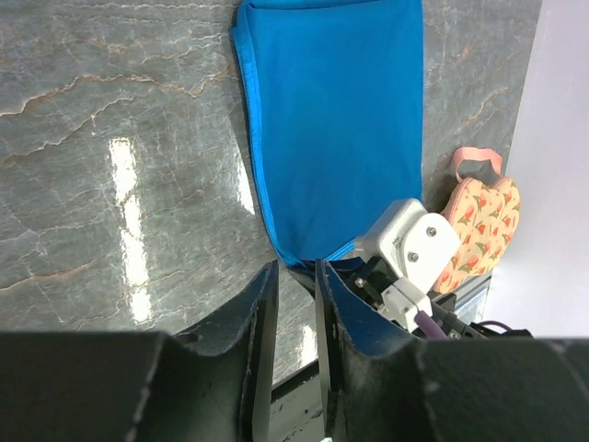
By my estimate, the spot at (110, 283) is 24.1 centimetres from the camera.
The range from the camera to the spot at (139, 151) is 23.1 centimetres.
The estimated depth of the spot at (217, 41) from the camera is 24.8 centimetres.
Relative to the camera, the spot at (94, 273) sits at a depth of 23.2 centimetres.
